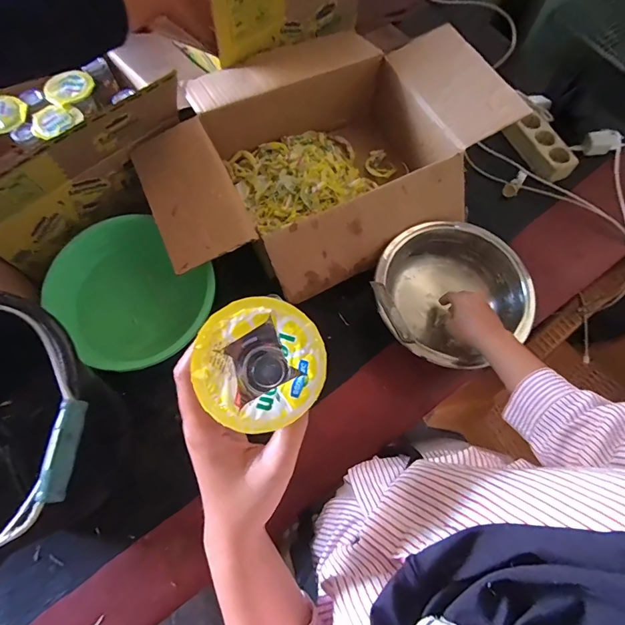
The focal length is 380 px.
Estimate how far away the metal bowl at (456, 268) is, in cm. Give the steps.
Endpoints: (374, 295), (536, 295)
Physical span ≈ 24.6 cm
Span in pixels = 536 - 374 = 162 px
Distance from the camera = focal length * physical span / span in pixels = 380 * 24.6 / 162 = 57.7 cm
